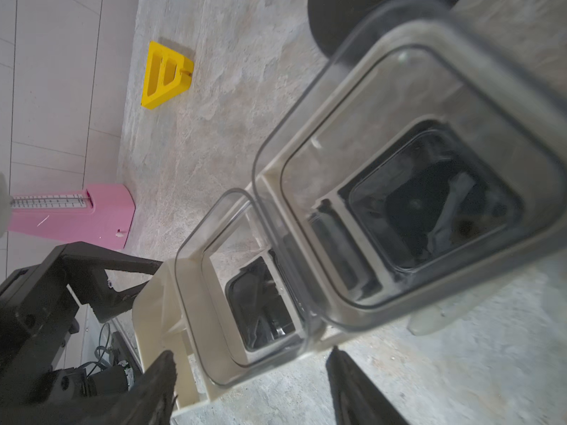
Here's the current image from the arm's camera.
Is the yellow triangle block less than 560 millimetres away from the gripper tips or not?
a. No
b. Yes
b. Yes
